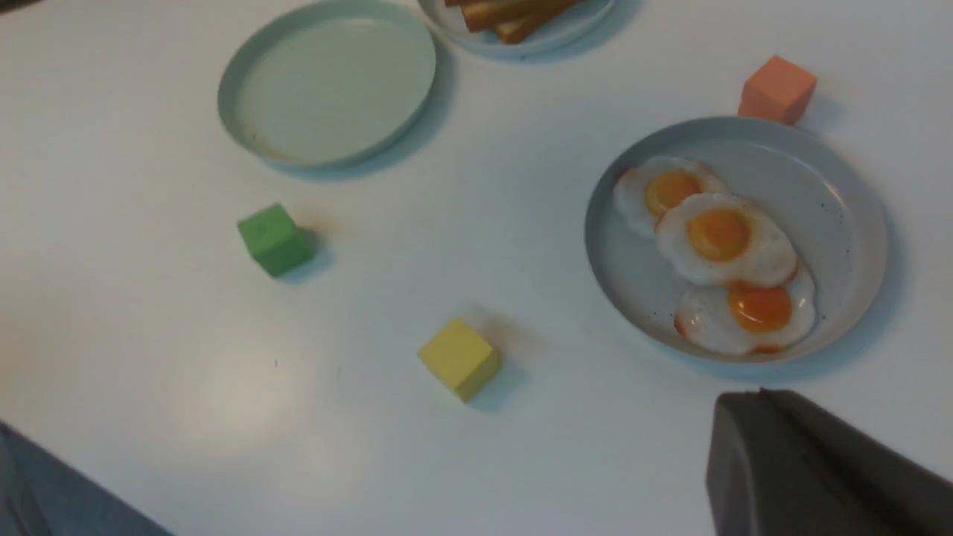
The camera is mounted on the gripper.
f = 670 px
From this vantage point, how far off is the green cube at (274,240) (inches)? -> 18.7 in
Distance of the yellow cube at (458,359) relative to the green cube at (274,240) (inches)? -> 6.5 in
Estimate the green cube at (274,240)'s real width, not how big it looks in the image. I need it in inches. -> 1.5 in
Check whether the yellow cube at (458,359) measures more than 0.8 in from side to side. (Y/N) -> Y
